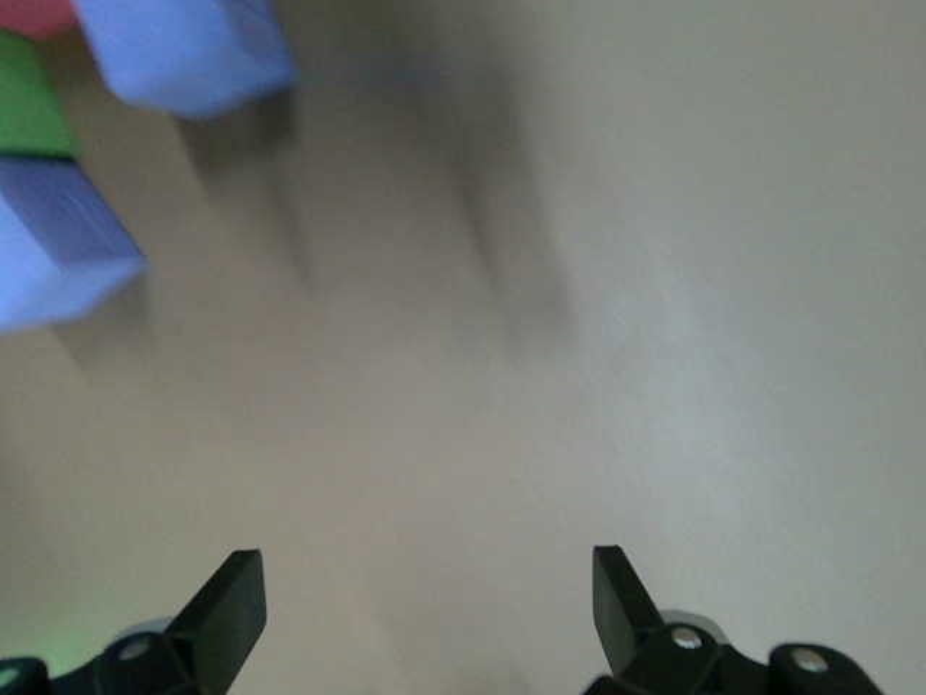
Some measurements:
Measured along the approach axis, the fingertips are short of the green block at (x=34, y=129) by 13.6 cm.
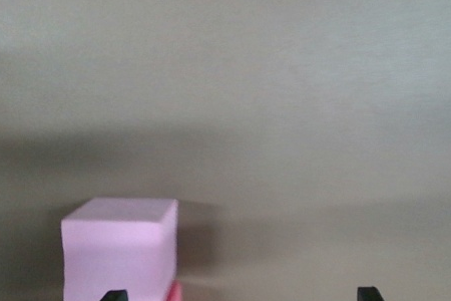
Measured along the approach axis, the fingertips are short of the pink block at (x=119, y=241) by 8.1 cm.
